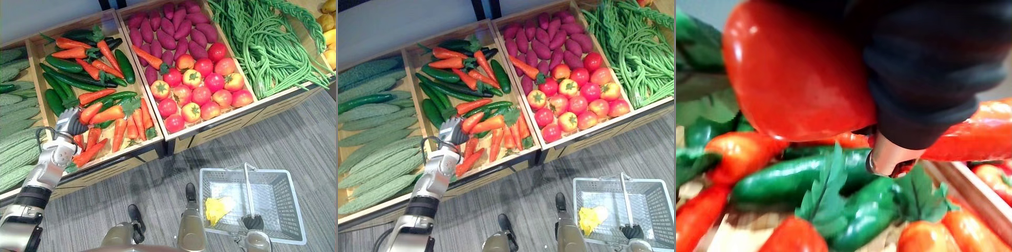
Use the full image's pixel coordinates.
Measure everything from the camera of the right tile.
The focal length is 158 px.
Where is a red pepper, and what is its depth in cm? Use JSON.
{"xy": [792, 73], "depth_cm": 5.9}
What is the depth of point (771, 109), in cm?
6.7
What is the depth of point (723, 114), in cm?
9.3
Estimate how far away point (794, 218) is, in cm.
10.9
